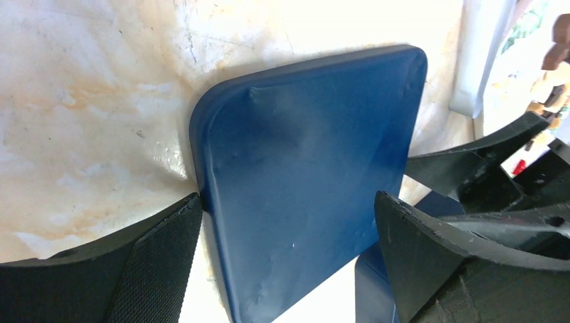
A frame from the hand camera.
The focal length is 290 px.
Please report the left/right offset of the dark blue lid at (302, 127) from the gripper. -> It comes to 7 millimeters to the right.
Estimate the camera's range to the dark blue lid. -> Looks like 161 millimeters.
